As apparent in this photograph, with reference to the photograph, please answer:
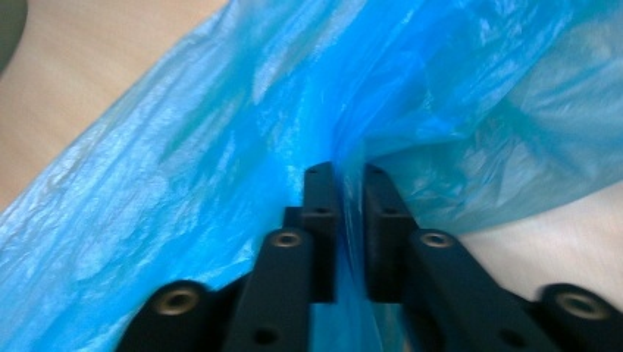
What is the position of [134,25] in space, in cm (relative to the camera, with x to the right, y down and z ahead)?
(-9.6, -8.2, 17.3)

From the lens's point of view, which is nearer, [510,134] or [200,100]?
[510,134]

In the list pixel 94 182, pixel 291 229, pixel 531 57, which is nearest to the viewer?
pixel 291 229

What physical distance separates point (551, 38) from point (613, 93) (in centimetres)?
2.3

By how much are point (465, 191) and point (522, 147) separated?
21 mm

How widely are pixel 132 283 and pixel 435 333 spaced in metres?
0.129

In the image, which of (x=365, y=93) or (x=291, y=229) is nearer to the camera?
(x=291, y=229)

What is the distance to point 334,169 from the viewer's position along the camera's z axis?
103 millimetres

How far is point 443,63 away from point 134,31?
6.28 inches

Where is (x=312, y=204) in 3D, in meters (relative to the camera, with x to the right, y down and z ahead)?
(0.000, 0.007, 0.082)

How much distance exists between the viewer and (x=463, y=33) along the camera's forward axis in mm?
106

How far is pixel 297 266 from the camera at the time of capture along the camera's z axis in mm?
64

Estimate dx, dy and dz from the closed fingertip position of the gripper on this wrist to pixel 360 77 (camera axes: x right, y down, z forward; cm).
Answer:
(1.0, -4.4, 0.7)

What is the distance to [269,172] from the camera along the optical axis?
5.21 inches

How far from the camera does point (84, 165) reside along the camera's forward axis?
0.162 metres

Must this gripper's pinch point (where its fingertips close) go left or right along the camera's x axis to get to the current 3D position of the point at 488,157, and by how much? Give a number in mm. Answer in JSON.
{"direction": "right", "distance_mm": 43}

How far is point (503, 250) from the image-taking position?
89 millimetres

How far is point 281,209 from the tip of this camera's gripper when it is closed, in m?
0.023

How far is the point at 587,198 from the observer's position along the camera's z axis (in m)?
0.086

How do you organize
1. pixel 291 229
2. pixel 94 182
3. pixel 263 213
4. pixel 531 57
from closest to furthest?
pixel 291 229
pixel 531 57
pixel 263 213
pixel 94 182

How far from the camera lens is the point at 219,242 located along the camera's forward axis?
13.1 centimetres

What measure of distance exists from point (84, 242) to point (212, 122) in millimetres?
87

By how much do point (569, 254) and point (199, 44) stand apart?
0.579 feet

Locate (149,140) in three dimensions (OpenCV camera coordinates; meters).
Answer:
(-0.079, -0.017, 0.155)

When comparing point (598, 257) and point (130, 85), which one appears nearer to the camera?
point (598, 257)

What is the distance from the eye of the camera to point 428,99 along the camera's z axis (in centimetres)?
10.4

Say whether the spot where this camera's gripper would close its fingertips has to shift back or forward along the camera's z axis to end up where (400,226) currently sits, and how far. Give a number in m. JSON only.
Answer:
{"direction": "back", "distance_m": 0.038}
